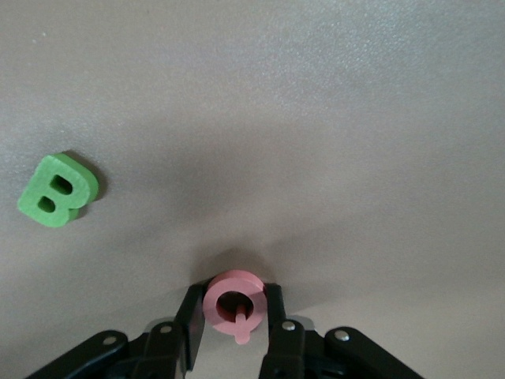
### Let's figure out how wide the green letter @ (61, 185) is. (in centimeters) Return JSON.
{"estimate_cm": 2.4}

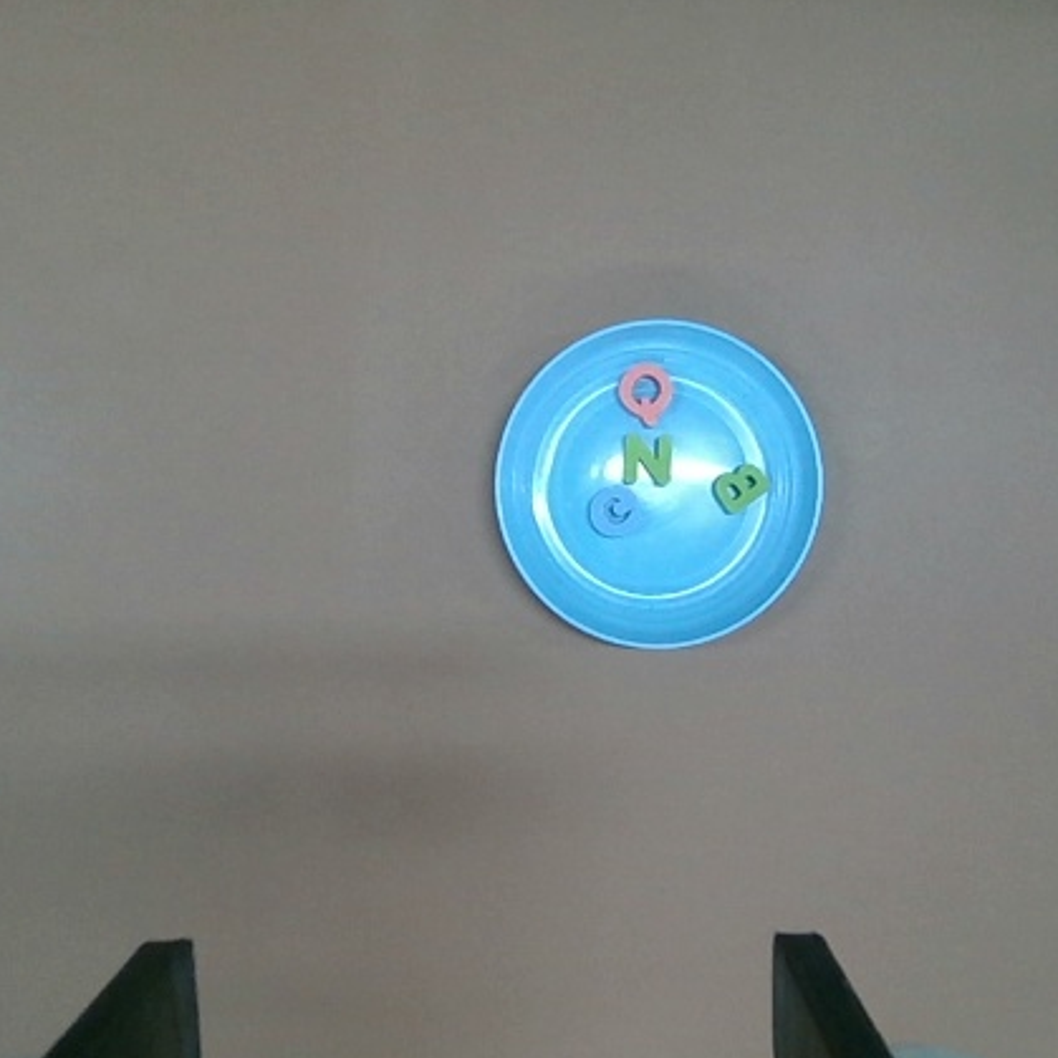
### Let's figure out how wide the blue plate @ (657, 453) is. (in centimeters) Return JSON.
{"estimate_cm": 19.8}

